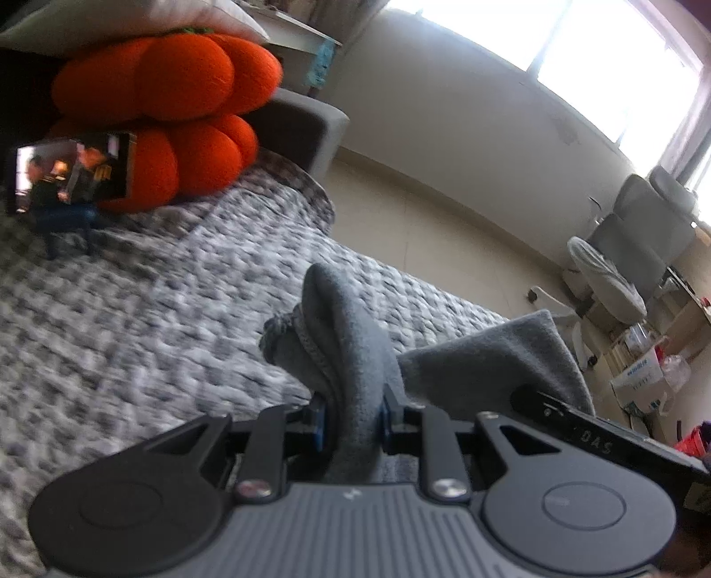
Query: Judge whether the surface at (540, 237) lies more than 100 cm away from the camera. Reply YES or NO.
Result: YES.
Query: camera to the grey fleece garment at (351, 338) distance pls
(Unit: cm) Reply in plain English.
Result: The depth of the grey fleece garment at (351, 338) is 13.7 cm.
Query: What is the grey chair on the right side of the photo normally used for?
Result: Sitting on
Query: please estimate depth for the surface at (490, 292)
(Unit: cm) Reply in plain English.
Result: The surface at (490, 292) appears at a camera distance of 157.3 cm.
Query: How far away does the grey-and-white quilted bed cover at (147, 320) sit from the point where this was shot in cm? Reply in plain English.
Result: The distance from the camera to the grey-and-white quilted bed cover at (147, 320) is 26.4 cm.
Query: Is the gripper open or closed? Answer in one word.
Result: Closed
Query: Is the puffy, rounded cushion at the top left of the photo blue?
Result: No, the cushion is orange.
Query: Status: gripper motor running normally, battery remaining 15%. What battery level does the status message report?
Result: 15%
